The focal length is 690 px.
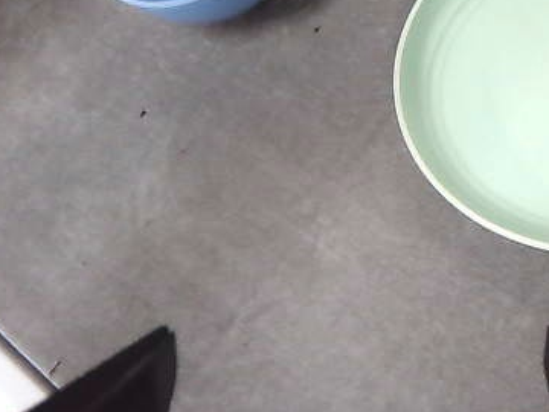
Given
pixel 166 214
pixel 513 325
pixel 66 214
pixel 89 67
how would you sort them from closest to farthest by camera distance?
1. pixel 513 325
2. pixel 166 214
3. pixel 66 214
4. pixel 89 67

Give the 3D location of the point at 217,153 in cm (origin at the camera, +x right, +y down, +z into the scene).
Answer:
(-3.4, -3.1, 41.5)

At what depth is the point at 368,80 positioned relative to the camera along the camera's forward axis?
39.3cm

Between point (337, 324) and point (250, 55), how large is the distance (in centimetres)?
17.9

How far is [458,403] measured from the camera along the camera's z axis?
316mm

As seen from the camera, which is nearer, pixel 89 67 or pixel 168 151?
pixel 168 151

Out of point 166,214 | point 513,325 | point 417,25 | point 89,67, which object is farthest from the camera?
point 89,67

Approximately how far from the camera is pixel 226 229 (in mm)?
395

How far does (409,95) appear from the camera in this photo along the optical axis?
35.5cm

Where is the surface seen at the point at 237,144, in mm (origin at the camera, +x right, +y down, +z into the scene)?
(-22, -37, 412)

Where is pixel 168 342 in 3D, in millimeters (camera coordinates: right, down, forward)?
(-18, 24, 124)

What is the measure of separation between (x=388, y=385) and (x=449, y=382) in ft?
0.097

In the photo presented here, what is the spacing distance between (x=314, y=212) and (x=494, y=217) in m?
0.101

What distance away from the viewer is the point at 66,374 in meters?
0.402

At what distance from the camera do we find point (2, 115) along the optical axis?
491 mm

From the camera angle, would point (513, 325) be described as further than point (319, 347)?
No

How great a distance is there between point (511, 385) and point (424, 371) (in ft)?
0.134

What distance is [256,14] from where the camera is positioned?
1.440 ft

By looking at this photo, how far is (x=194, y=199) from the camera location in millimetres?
410

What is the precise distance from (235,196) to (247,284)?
53 millimetres

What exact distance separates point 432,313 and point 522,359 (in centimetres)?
4.7

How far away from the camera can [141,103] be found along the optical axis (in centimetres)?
44.9

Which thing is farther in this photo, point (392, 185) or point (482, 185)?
point (392, 185)
